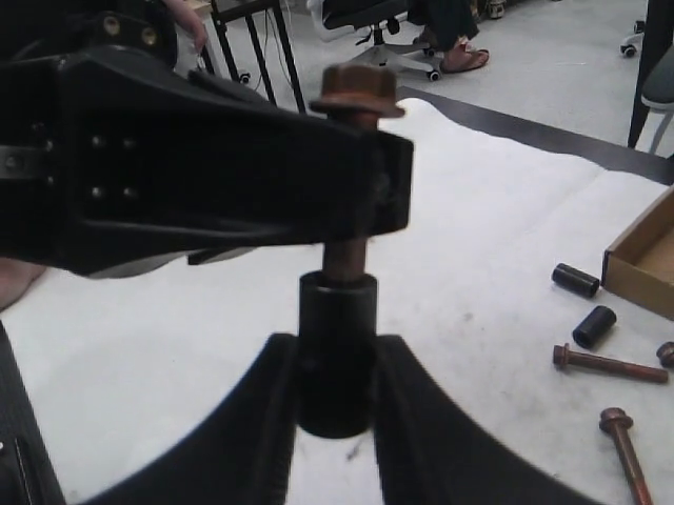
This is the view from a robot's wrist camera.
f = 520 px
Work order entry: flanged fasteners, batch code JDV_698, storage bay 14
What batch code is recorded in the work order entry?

JDV_698

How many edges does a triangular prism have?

A triangular prism has nine edges.

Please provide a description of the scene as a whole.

In the foreground, black gripper fingers hold a rust-coloured bolt in line with a black cylinder. More bolts and black cylinders lie on a white-covered table beside an open brown box. Office chairs and a person's foot in a sandal are visible on the grey floor in the background.

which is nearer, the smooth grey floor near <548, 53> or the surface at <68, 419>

The surface at <68, 419>

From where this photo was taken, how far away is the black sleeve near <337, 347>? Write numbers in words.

Eleven centimetres

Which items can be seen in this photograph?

Rust-coloured bolts, black cylinders, black gripper fingers, a brown box, a white-covered table, chairs

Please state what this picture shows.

A black gripper holds a rust-coloured bolt at a black cylinder above a white-covered table.

